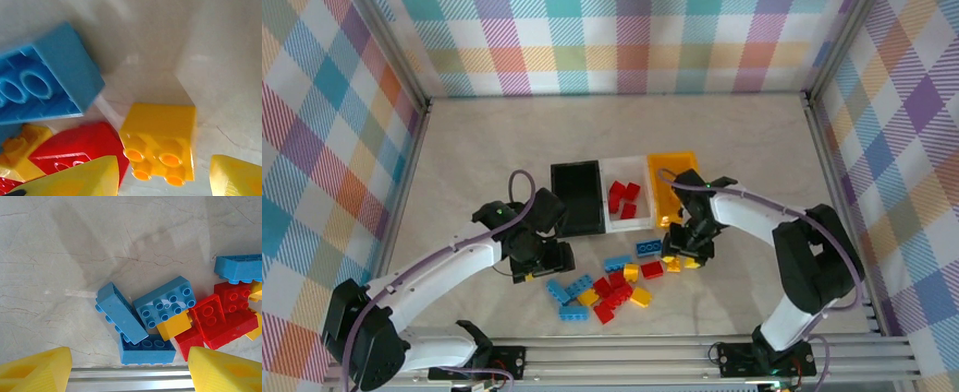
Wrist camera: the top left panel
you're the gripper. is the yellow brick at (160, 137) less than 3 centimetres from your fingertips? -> yes
